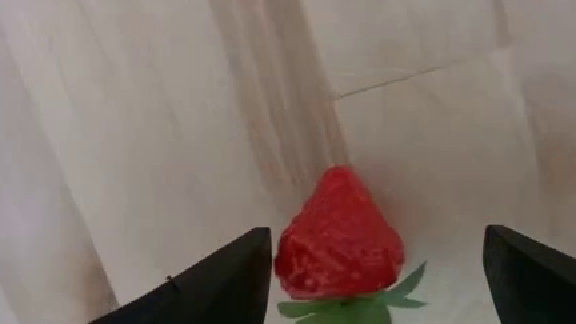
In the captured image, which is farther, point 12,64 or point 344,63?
point 12,64

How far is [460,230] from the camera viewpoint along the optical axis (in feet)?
0.367

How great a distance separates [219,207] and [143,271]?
0.125 feet

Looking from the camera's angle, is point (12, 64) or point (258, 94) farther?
point (12, 64)

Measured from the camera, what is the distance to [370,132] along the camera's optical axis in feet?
0.373

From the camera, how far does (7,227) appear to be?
6.35 inches

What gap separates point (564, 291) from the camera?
6.8 centimetres

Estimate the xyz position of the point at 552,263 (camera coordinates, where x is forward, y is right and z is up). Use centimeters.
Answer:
(7.6, 5.0, -1.9)

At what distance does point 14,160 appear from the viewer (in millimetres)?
153

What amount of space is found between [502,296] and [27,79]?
150mm

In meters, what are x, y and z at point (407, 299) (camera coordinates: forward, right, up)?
(0.121, 0.035, -0.040)

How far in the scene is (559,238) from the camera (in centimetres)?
10.4

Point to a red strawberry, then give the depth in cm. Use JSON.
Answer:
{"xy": [339, 251], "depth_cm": 9.8}

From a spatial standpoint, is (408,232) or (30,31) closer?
(408,232)

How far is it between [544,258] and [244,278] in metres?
0.058

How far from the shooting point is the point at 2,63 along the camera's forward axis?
14.5 centimetres

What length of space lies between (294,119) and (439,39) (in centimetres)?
4.3

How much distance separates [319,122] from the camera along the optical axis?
0.385 ft
